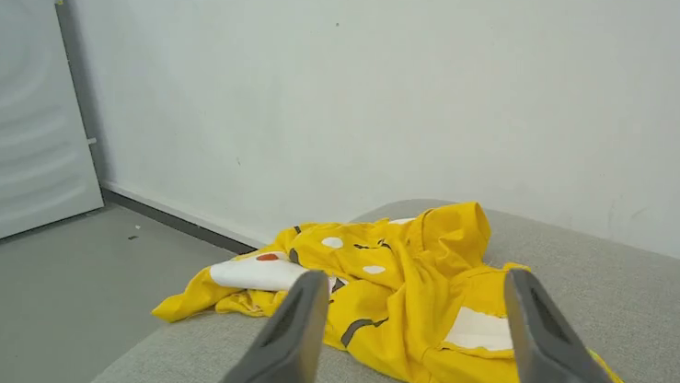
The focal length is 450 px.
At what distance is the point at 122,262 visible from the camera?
128.5cm

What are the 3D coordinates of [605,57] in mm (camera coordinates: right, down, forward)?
(358, -185, 570)

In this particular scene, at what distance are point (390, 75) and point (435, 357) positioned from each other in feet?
2.00

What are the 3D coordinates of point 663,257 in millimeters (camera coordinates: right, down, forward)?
(351, 71, 436)

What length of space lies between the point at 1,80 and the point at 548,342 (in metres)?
1.48

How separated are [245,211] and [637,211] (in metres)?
0.90

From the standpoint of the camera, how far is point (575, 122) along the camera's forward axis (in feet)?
2.04

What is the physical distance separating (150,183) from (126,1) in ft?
1.62

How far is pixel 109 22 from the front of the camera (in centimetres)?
129.8

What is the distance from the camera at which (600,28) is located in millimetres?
565

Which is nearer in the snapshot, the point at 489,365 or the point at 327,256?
the point at 489,365

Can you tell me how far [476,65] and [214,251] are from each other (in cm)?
89.8

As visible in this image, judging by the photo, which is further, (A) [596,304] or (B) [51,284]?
(B) [51,284]

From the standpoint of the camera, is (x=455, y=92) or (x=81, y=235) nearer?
(x=455, y=92)

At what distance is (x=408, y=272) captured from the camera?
34.6cm

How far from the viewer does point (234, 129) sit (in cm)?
112.3

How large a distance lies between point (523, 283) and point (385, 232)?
36.4 centimetres

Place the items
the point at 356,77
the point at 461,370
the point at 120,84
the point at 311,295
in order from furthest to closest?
the point at 120,84 > the point at 356,77 > the point at 461,370 > the point at 311,295

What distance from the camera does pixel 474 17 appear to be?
2.221 ft

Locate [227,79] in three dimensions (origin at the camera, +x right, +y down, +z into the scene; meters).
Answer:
(-0.240, -0.243, 1.080)

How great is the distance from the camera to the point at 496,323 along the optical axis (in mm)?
331

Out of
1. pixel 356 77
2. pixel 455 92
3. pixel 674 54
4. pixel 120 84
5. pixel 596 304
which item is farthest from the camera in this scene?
pixel 120 84

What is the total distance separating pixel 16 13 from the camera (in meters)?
1.24
